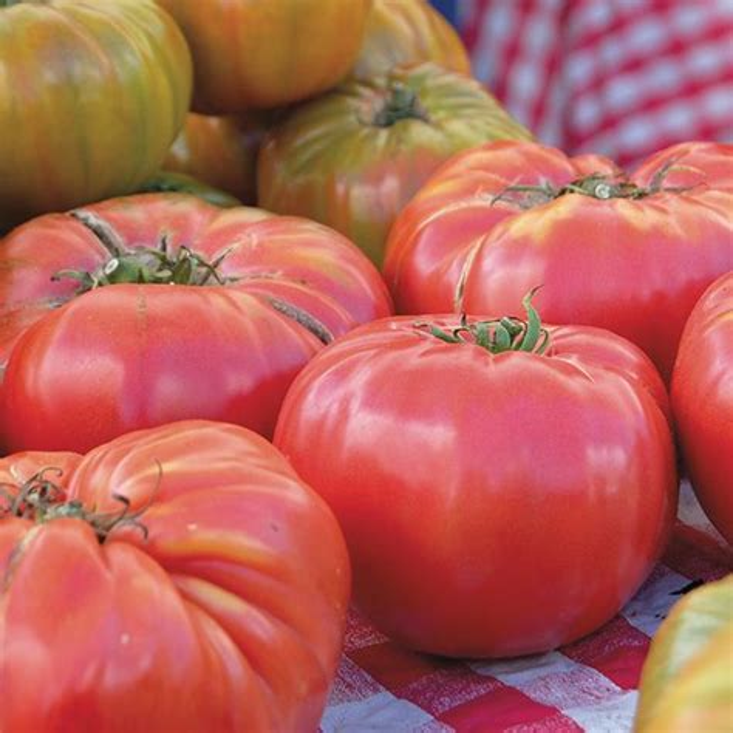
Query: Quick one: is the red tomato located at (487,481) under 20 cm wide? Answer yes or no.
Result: Yes
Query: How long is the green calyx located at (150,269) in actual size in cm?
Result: 5.1 cm
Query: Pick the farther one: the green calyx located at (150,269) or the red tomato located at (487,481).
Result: The green calyx
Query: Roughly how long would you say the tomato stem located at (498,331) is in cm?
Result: 3.5 cm
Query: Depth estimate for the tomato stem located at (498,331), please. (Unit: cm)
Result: 58.2 cm
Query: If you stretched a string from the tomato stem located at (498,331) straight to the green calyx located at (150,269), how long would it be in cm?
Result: 13.4 cm
